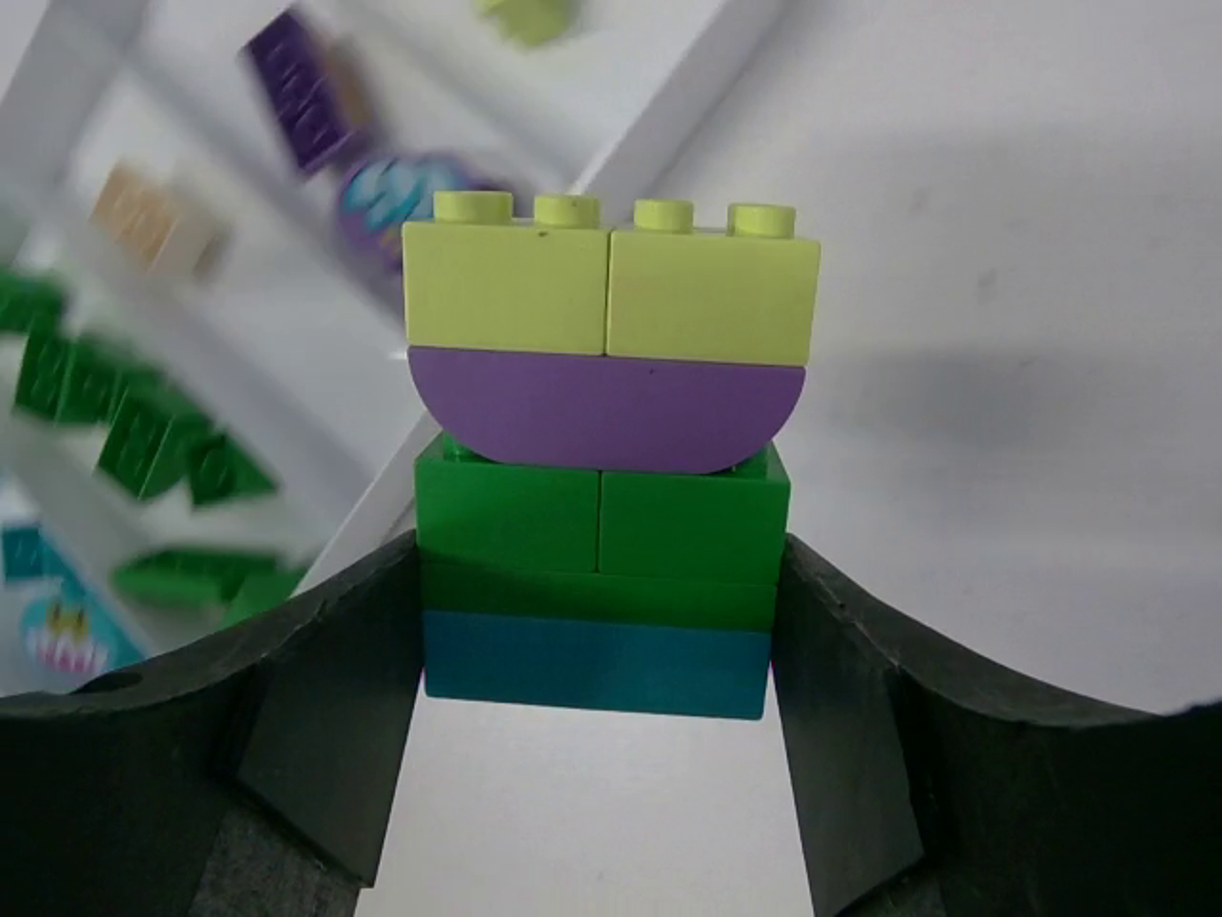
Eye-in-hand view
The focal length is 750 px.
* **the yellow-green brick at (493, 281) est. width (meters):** 0.031
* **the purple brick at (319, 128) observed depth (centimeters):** 30.0
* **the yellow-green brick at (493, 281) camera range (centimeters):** 11.4
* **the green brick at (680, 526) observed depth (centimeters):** 12.7
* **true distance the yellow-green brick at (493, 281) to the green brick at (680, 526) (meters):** 0.050
